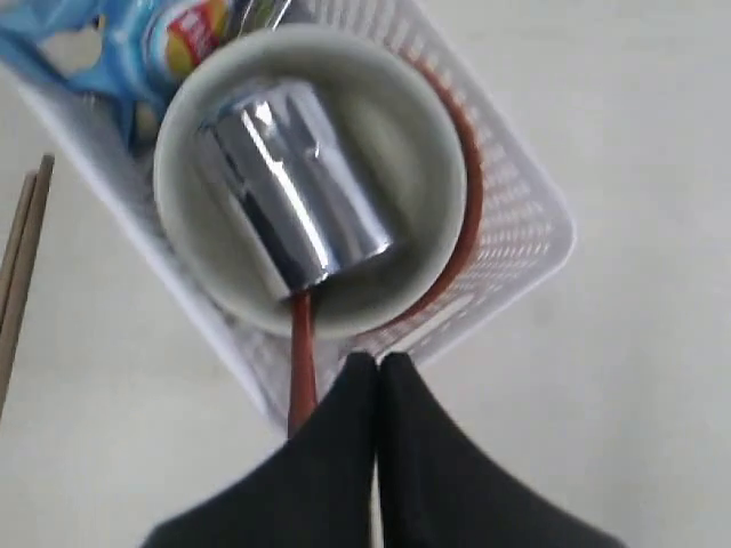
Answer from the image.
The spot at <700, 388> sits 0.326 m from the camera.
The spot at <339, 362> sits 0.301 m from the camera.
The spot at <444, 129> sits 0.217 m from the camera.
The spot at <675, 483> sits 0.321 m from the camera.
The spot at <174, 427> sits 0.293 m from the camera.
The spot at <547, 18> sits 0.336 m from the camera.
